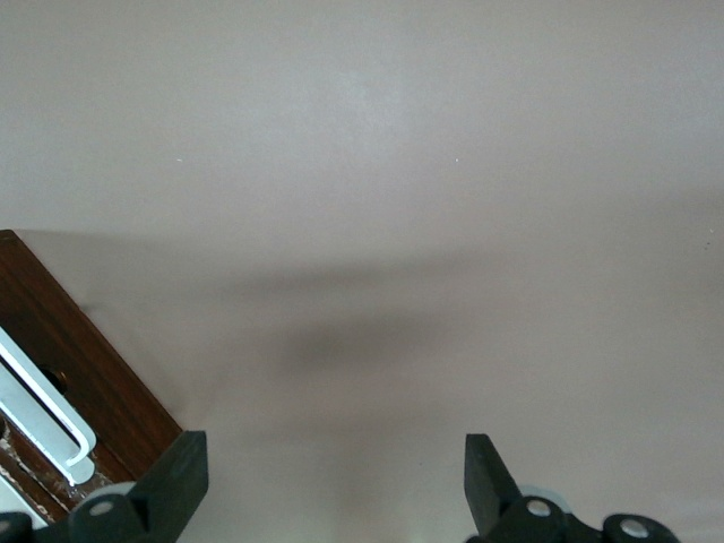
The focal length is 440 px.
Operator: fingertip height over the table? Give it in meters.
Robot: 0.40 meters
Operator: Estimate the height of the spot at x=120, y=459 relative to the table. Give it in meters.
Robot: 0.12 meters
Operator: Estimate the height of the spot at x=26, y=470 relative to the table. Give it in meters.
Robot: 0.19 meters
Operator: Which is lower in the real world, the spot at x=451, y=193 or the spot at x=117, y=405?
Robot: The spot at x=451, y=193
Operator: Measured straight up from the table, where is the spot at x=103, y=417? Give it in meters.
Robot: 0.10 meters
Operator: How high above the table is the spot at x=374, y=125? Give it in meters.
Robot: 0.00 meters
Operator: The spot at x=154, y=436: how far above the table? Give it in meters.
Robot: 0.06 meters
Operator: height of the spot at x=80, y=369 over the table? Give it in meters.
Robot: 0.08 meters
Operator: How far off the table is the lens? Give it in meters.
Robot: 0.55 meters
